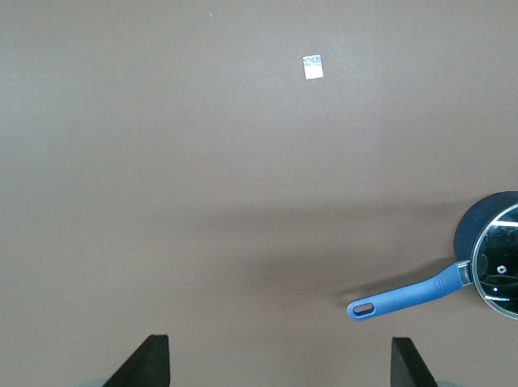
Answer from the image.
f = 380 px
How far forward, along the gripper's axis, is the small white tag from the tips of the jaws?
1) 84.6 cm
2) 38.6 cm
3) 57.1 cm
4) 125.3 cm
2) 38.6 cm

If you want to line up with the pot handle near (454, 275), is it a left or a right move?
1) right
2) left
1) right

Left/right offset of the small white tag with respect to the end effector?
2.0 cm right

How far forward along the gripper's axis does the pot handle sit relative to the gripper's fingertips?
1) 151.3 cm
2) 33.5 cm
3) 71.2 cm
2) 33.5 cm

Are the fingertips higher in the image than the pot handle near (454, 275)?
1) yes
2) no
2) no

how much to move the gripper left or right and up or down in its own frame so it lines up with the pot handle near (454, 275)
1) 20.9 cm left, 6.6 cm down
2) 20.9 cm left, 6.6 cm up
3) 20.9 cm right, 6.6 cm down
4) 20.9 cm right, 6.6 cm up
3) 20.9 cm right, 6.6 cm down

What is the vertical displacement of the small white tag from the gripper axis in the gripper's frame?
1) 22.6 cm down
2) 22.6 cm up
2) 22.6 cm up

